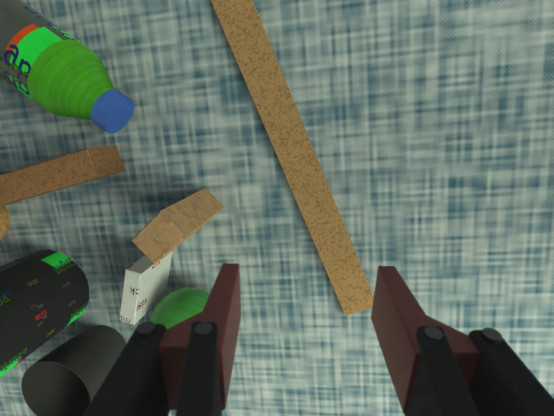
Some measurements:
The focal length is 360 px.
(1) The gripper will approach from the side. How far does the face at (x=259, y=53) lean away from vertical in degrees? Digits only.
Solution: 90
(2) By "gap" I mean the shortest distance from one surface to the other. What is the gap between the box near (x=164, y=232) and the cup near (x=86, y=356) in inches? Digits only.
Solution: 5
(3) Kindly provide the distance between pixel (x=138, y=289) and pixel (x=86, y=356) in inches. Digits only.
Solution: 4
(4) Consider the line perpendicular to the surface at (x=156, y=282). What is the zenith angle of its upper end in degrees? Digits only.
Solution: 90
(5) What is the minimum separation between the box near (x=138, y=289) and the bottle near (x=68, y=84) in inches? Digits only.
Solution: 4
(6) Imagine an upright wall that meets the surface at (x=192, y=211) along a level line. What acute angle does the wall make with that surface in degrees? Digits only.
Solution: 0
